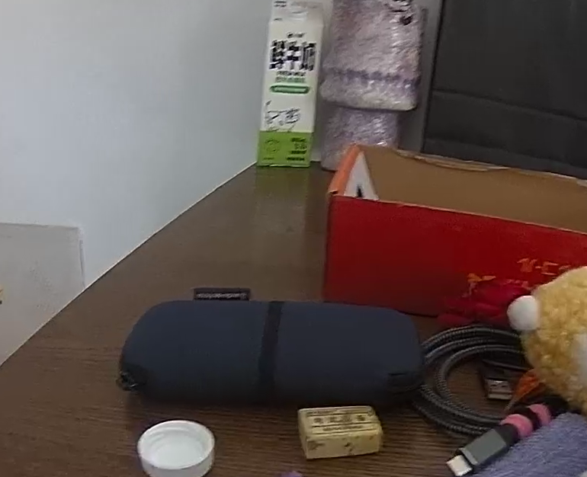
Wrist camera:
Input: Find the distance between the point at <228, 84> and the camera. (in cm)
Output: 87.7
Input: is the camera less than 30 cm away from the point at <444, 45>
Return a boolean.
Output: False
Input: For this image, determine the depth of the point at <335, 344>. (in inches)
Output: 9.9
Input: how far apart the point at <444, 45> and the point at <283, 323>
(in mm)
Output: 556
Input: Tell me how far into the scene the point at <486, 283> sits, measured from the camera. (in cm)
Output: 33.6
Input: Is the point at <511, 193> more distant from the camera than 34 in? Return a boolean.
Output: False
